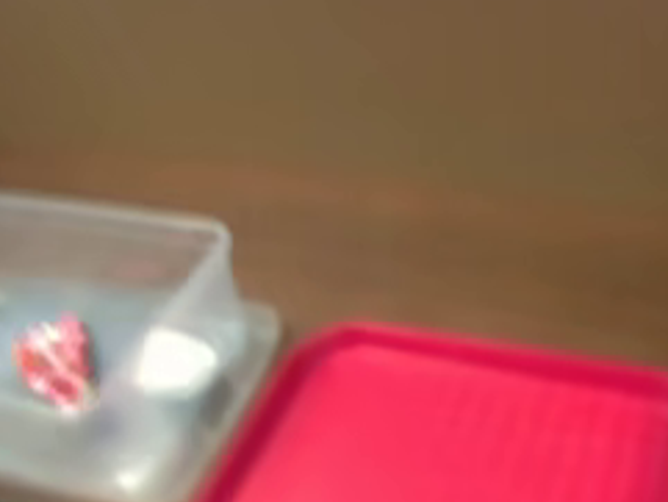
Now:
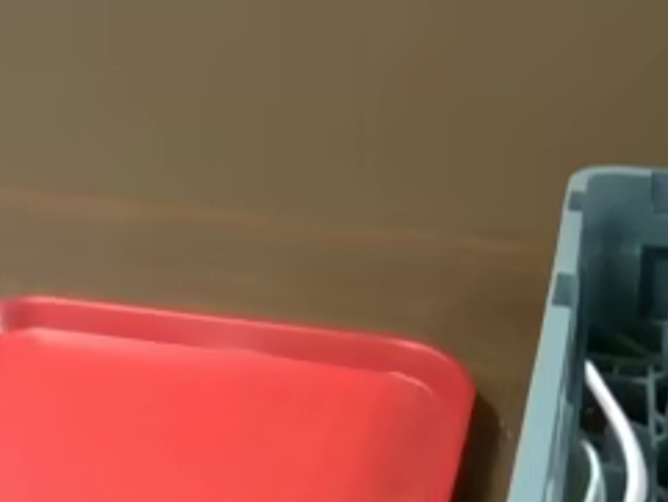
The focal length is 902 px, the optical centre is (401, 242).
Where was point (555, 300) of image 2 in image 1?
out of view
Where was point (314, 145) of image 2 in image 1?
[562, 149]
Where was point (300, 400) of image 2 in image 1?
[578, 426]
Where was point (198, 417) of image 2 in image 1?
[500, 441]
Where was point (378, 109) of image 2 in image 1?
[621, 122]
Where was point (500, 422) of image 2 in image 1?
out of view
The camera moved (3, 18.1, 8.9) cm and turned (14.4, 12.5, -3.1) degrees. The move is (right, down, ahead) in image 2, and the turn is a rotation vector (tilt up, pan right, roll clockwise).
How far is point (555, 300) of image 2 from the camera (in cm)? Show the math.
Match in image 1: out of view, so can't triangulate
Estimated depth ≈ 34.4 cm
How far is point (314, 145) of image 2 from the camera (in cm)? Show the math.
Match in image 1: (562, 149)
Lens distortion: small
Without the rotation = (562, 149) rotated by (-14.4, -12.5, 3.1) degrees = (362, 381)
Disparity in y = 381 - 145 = 236 px
Pixels from centre = 381 - 242 = 139 px
Depth = (focal length * move down - pixels from centre * move ahead) / disparity = (902 * 18.1 - 139 * 8.9) / 236 = (16326.2 - 1237.1) / 236 = 15089.1 / 236 = 63.9 cm
